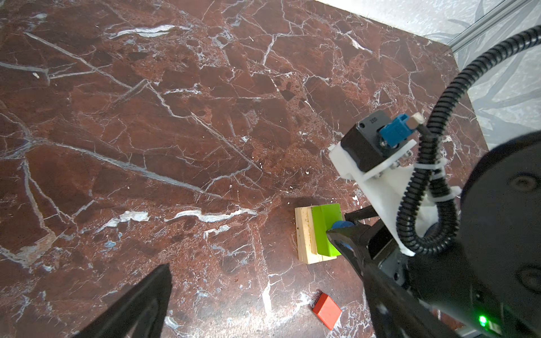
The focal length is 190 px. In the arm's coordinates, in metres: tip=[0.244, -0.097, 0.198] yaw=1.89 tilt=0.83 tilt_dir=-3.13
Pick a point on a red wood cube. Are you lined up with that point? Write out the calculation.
Red wood cube: pixel (327, 311)
Spot straight below the gripper: (223, 250)
Offset right in the image ≈ 0.153 m
Offset up in the image ≈ -0.081 m
Image right, in the arm's axes = (cos(yaw), sin(yaw)) = (cos(1.89), sin(1.89)) = (-0.314, 0.949)
Image up, in the arm's axes = (-sin(yaw), cos(yaw)) = (-0.949, -0.314)
Move = offset right · image right + offset up · image up = 0.153 · (-0.314, 0.949) + (-0.081) · (-0.949, -0.314) = (0.029, 0.171) m
New position = tip + move = (0.244, -0.097) + (0.029, 0.171) = (0.273, 0.074) m
Distance to move = √(0.029² + 0.171²) = 0.173 m
Lined up (within 0.02 m)? 0.173 ≥ 0.02, so no
